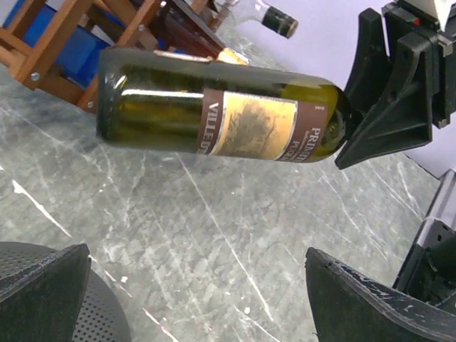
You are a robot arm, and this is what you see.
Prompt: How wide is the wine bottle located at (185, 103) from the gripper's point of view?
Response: It measures about 68 millimetres.

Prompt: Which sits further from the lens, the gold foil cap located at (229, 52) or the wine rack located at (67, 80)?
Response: The gold foil cap lies farther out.

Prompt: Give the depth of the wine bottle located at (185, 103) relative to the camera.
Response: Approximately 265 millimetres.

